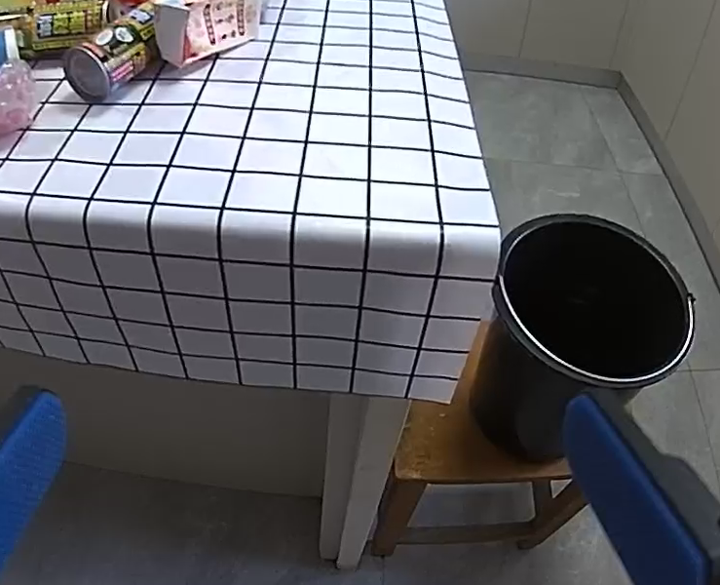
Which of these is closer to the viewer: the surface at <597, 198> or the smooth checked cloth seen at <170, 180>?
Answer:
smooth checked cloth seen at <170, 180>
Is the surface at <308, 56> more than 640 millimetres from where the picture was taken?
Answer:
no
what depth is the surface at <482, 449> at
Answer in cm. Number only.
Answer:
78.8
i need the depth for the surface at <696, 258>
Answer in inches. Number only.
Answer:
62.3
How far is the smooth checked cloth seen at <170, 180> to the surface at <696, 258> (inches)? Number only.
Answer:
65.5
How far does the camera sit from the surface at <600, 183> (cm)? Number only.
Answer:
176.3
